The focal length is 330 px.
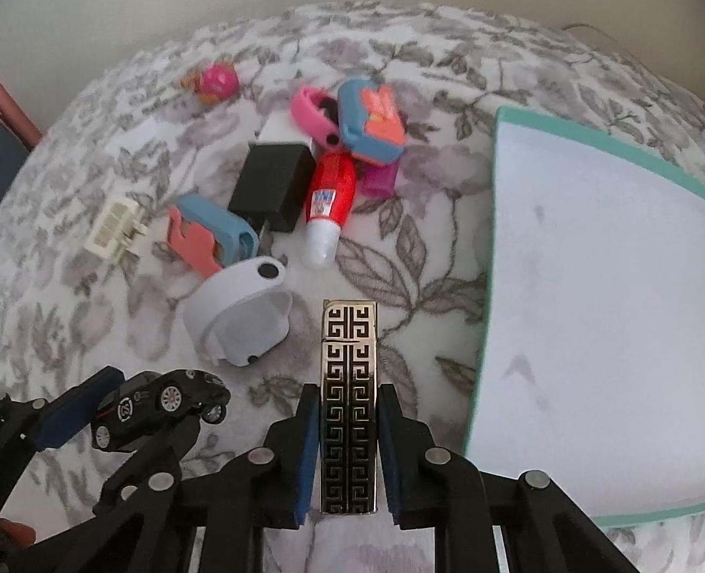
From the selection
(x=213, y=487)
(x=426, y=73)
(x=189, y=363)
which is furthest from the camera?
(x=426, y=73)

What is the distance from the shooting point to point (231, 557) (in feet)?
0.143

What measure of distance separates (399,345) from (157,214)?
0.213 meters

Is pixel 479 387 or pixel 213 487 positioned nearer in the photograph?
pixel 213 487

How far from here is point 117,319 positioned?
0.644 ft

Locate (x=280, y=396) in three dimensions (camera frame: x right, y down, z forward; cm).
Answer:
(-3.7, 5.7, 16.1)

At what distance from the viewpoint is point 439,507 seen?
0.063 m

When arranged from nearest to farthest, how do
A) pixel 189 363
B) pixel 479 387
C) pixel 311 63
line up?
pixel 479 387, pixel 189 363, pixel 311 63

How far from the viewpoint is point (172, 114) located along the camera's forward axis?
0.279 meters

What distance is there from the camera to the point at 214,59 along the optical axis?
1.109ft

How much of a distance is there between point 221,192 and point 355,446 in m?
0.200

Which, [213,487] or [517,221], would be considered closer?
[213,487]

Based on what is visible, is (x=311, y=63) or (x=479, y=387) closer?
(x=479, y=387)

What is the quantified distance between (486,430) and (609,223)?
0.513ft

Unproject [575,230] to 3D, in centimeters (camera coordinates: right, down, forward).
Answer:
(13.8, -3.7, 16.9)

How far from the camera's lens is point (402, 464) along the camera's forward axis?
0.253 feet

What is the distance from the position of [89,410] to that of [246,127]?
0.245 m

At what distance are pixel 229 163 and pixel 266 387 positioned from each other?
0.579 feet

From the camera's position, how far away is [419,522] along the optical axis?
6.4 centimetres

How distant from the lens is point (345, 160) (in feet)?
0.634

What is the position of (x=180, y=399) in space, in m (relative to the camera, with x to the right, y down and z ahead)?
(-0.065, 0.042, 0.107)

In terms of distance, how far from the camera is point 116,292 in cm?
20.6

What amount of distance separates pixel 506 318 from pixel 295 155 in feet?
0.496
